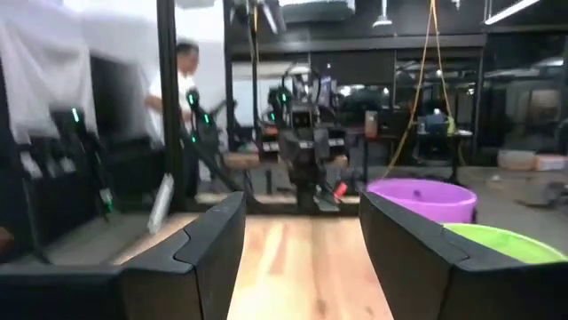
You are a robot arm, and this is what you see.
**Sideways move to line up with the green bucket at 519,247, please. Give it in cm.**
right by 28.8

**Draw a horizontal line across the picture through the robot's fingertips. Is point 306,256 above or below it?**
below

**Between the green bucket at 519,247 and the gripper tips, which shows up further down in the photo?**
the green bucket at 519,247

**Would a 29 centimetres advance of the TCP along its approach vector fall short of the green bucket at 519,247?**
no

